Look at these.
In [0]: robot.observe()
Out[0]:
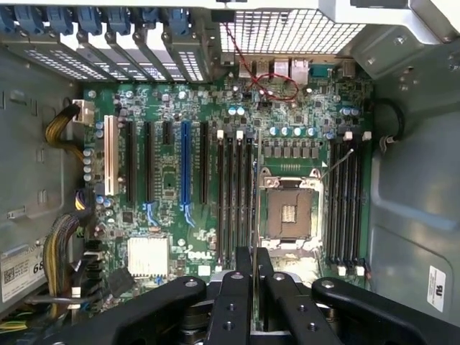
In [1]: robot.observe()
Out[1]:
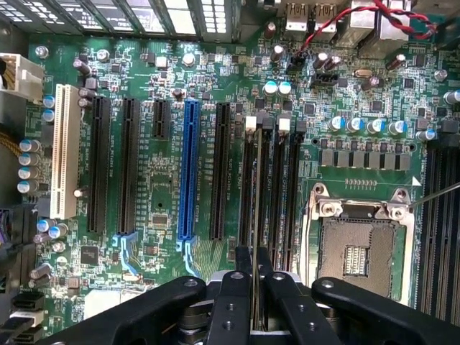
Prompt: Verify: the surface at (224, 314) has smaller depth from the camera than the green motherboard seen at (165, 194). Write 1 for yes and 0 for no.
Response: 1

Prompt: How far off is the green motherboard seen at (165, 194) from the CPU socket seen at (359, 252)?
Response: 5 inches

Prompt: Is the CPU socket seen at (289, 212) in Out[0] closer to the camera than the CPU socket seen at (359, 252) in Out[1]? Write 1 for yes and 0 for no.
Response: 0

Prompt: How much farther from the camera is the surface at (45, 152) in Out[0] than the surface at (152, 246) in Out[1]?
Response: 3 inches

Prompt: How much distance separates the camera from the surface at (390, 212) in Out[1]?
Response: 7 inches

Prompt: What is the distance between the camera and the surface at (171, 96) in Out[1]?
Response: 8 inches

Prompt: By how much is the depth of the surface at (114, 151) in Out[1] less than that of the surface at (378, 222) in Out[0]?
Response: 4 inches

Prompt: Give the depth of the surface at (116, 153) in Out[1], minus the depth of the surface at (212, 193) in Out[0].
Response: -5 inches

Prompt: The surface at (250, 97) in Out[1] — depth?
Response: 8 inches

